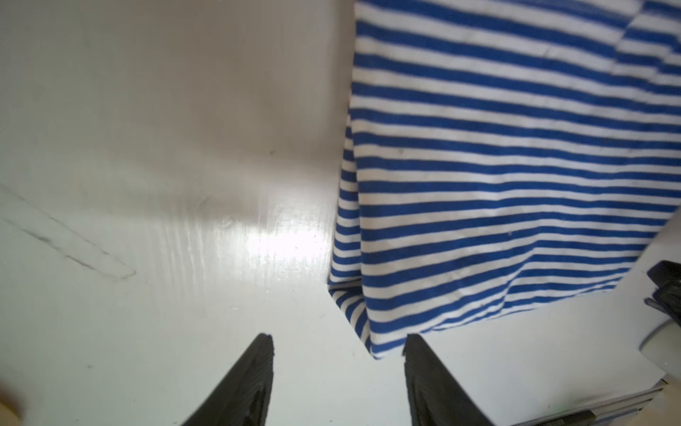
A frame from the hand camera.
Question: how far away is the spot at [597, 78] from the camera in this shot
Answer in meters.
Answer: roughly 0.117 m

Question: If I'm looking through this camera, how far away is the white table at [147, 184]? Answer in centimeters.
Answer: roughly 10.6 cm

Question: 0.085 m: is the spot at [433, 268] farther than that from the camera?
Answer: yes

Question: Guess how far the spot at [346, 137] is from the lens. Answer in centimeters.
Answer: roughly 11.5 cm

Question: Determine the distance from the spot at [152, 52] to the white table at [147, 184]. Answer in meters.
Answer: roughly 0.050 m

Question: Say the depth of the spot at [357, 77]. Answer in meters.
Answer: roughly 0.100 m

